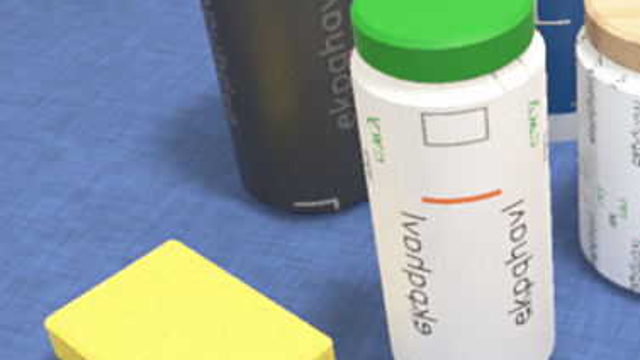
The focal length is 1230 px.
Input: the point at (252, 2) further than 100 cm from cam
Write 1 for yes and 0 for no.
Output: 0
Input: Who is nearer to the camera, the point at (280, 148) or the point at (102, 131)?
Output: the point at (280, 148)
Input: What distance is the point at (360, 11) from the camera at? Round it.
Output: 37 cm
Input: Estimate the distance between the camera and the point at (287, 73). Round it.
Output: 49 cm
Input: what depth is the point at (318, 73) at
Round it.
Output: 50 cm
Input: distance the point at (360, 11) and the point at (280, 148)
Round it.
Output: 15 cm
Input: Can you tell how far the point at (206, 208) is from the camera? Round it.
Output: 56 cm
